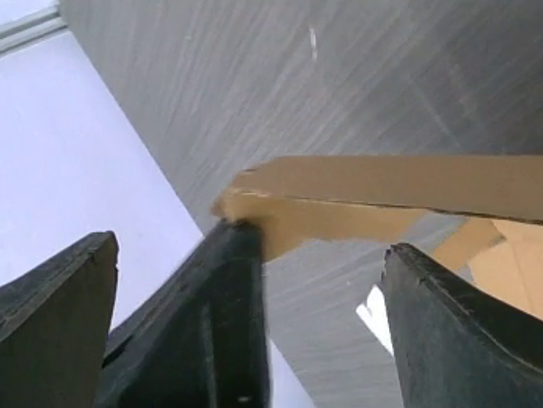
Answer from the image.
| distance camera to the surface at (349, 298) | 21.4 in. |
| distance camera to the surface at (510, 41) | 11.1 in. |
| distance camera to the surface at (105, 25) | 27.1 in. |
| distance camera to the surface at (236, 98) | 20.6 in. |
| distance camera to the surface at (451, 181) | 7.6 in. |
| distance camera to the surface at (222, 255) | 9.5 in. |
